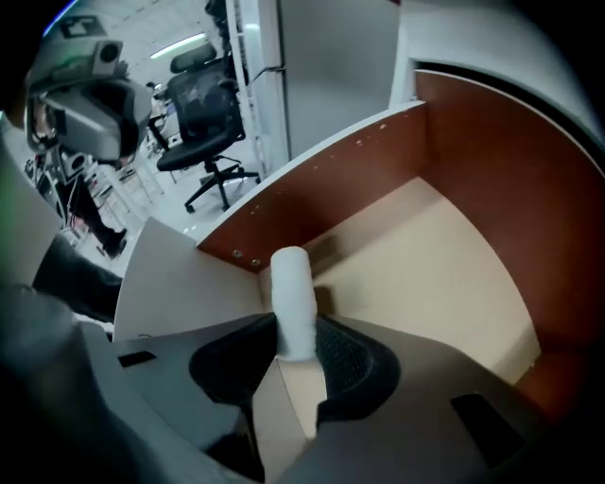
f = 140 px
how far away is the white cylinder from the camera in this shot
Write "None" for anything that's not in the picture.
106 mm
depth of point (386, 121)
89 mm
